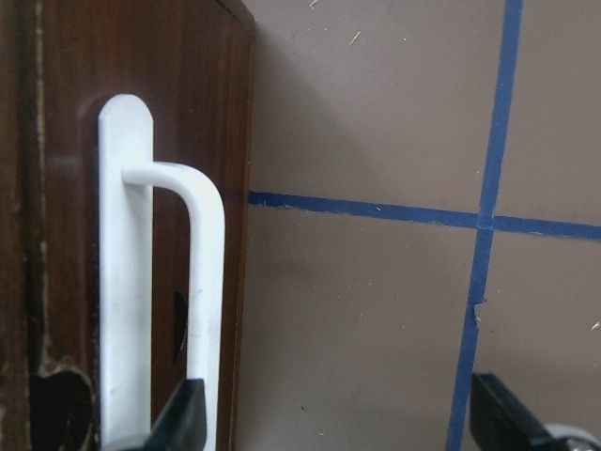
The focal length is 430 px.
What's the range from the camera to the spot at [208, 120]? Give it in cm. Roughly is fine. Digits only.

22

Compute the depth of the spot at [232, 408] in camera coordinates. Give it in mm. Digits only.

317

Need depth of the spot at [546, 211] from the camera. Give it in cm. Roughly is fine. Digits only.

27

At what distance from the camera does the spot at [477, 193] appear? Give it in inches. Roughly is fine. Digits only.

11

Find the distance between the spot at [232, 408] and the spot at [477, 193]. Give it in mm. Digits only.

228

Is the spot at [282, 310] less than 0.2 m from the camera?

No

